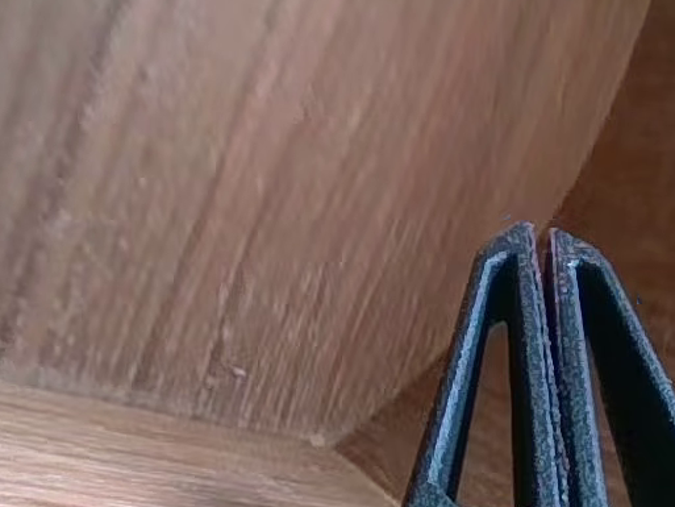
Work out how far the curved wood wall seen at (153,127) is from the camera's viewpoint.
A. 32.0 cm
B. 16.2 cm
B

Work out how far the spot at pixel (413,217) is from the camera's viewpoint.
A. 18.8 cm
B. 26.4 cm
A

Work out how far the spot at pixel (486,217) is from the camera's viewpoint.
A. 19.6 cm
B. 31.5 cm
A

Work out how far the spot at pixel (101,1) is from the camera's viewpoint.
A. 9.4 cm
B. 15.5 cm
B

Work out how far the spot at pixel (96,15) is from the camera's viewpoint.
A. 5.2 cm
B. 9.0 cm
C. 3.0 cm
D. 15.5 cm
D

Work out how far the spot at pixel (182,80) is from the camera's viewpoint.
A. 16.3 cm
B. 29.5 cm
A

